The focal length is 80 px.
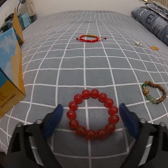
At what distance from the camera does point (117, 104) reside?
0.350ft

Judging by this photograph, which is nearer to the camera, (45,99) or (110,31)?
(45,99)

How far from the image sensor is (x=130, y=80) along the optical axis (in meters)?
0.13

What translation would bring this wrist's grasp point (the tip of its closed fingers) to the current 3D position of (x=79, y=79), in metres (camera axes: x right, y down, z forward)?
(-0.018, -0.043, 0.005)

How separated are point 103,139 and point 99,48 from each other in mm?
190

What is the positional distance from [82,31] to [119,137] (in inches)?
13.97

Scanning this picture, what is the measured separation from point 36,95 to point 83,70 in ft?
0.32

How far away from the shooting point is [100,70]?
5.63 inches

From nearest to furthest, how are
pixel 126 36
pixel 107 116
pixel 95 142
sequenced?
1. pixel 95 142
2. pixel 107 116
3. pixel 126 36

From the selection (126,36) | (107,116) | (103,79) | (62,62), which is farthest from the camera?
(126,36)

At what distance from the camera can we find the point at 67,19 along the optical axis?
55.1 cm

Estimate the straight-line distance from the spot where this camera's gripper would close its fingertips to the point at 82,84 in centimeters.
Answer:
3.8

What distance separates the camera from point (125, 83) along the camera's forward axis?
0.12m

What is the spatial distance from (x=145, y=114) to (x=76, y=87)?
0.387 ft

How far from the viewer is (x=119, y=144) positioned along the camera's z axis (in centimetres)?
7.0

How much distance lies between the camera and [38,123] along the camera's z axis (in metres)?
0.06

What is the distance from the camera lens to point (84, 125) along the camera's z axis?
3.71 inches

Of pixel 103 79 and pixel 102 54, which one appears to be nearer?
pixel 103 79

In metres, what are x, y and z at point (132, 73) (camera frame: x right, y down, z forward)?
(0.096, -0.021, 0.135)

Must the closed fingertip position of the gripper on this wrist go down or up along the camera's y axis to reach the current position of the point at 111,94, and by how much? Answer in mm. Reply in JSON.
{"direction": "up", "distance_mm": 20}

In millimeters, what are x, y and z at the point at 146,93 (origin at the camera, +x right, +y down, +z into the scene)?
(107, 17, 105)

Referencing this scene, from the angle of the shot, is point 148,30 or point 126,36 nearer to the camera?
point 126,36

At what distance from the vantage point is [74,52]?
182 millimetres

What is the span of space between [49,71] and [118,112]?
0.468 feet

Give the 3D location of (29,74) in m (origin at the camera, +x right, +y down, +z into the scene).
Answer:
(-0.123, -0.020, 0.146)

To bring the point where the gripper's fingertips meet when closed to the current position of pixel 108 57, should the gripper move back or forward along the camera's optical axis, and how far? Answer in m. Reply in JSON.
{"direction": "forward", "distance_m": 0.034}

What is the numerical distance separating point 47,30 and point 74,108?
1.583 ft
